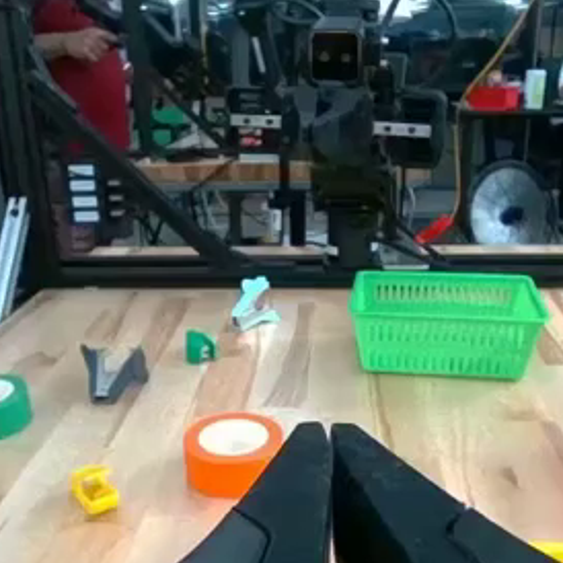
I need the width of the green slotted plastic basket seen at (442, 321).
Somewhere near 5.5 in.

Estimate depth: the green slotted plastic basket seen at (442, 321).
The green slotted plastic basket seen at (442, 321) sits about 20.0 in away.

